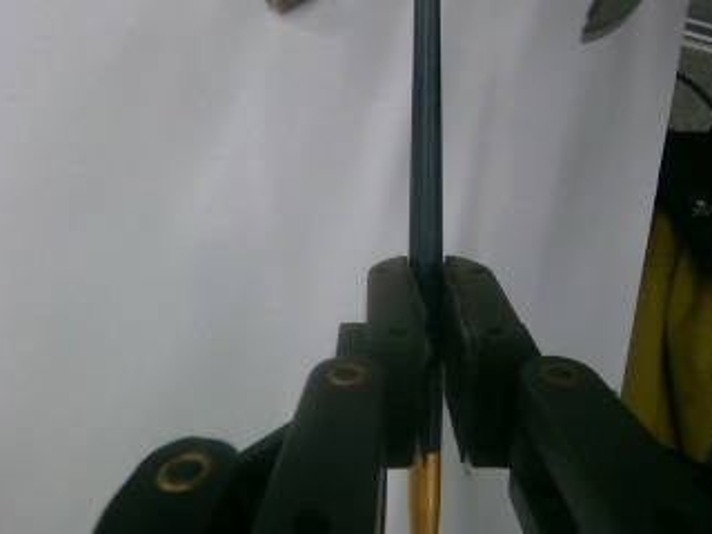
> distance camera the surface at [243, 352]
It's about 18.3 cm away.
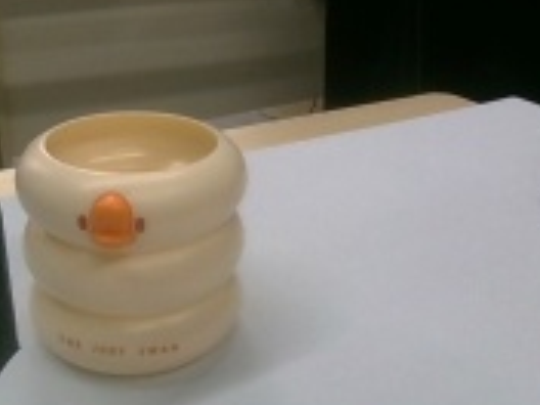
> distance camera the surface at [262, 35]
It's about 189.7 cm away.
